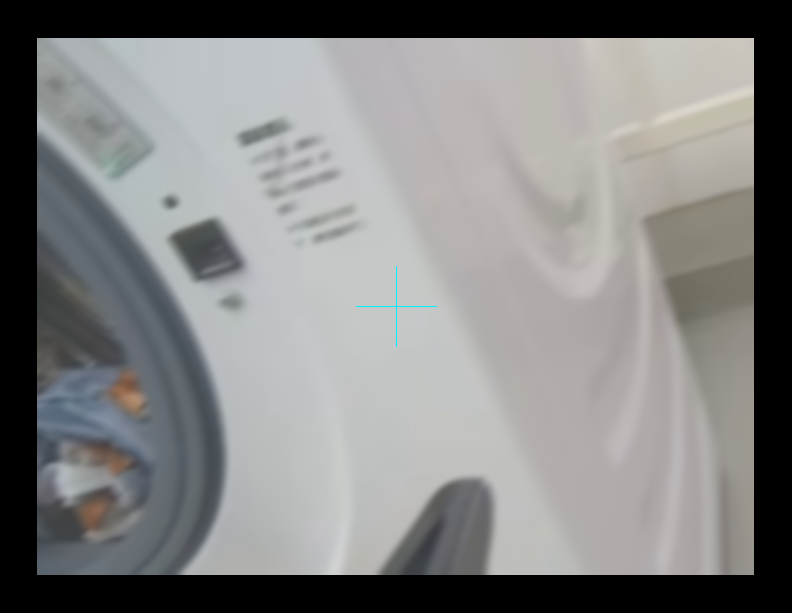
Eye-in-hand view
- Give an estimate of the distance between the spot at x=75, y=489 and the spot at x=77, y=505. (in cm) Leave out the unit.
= 1.3
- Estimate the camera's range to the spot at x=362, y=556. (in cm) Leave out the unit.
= 41.8
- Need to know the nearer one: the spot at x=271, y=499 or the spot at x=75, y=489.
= spot at x=271, y=499
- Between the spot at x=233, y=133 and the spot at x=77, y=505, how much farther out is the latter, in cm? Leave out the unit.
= 20.5
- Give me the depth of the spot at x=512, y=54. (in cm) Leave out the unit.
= 51.5
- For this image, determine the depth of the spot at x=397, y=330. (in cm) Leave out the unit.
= 35.8
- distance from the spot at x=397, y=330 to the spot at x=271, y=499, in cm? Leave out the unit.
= 14.1
